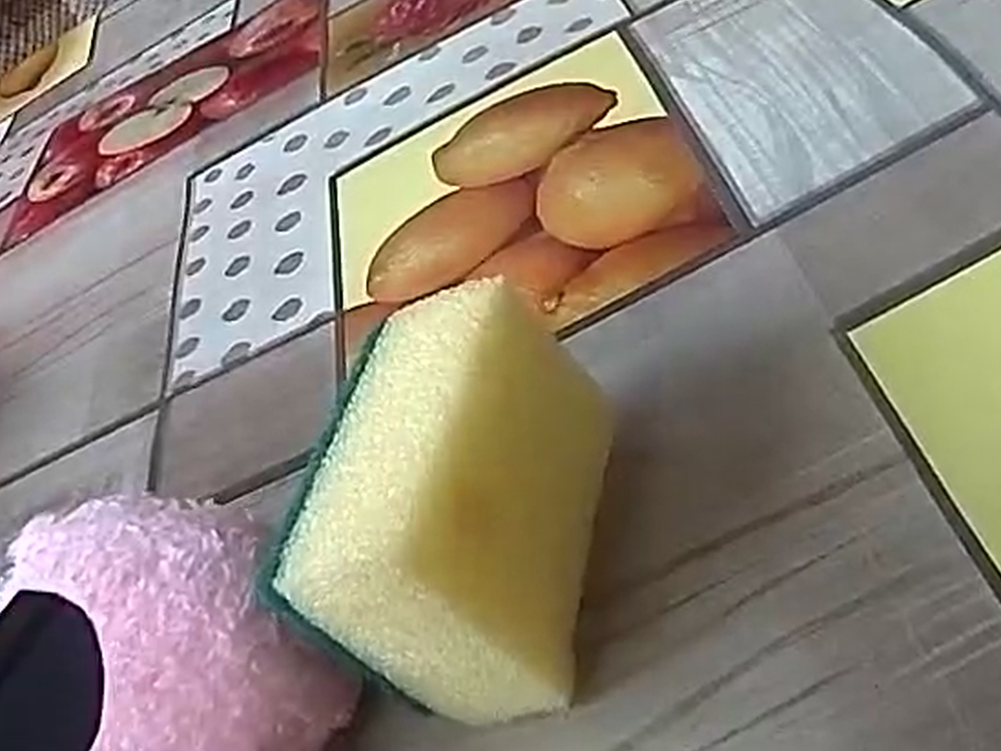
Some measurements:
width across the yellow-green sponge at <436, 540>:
0.044 m
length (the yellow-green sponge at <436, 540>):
0.062 m
